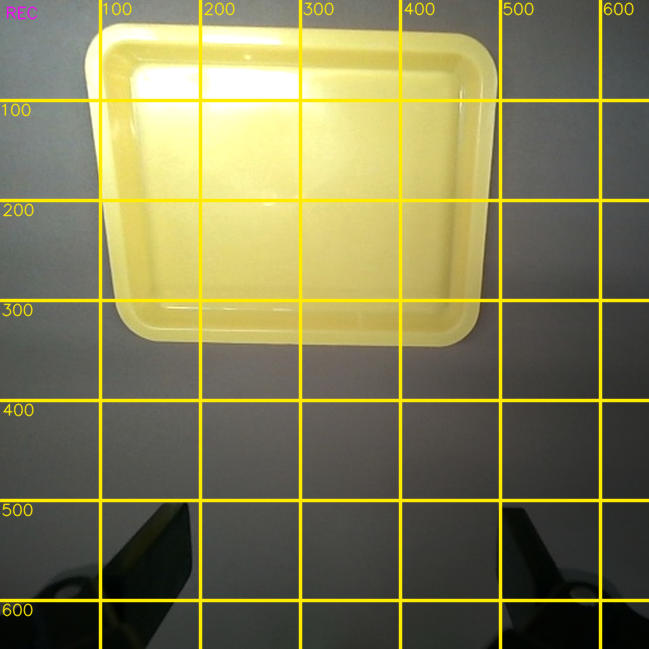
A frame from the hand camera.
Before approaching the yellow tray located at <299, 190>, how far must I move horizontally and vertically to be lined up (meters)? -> The move is 0.062 m to the left and 0.147 m up.
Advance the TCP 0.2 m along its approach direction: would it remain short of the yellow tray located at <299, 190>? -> Yes
